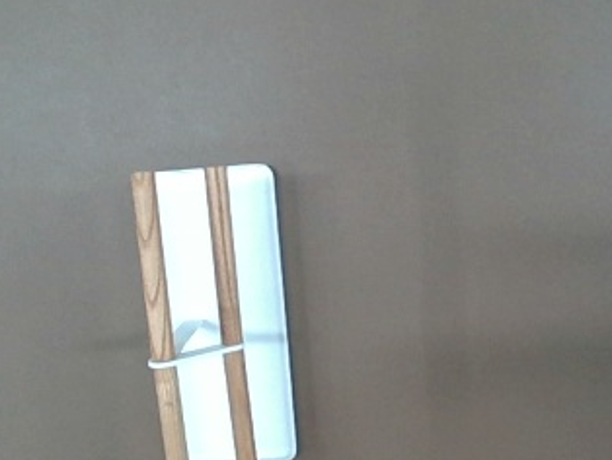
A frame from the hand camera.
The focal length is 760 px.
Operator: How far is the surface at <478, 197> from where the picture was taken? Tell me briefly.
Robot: About 58.2 cm.
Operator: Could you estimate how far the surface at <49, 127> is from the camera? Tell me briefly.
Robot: Estimated at 59.7 cm.
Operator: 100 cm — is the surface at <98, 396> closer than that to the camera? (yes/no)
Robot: yes
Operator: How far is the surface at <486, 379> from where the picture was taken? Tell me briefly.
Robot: 59.4 cm or so.
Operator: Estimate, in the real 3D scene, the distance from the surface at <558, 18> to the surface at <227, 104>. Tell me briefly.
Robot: Around 25.5 cm.
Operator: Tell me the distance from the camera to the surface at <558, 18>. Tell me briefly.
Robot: About 56.7 cm.
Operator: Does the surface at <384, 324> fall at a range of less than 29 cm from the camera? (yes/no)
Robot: no
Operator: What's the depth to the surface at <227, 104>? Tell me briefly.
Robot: 58.7 cm, roughly.
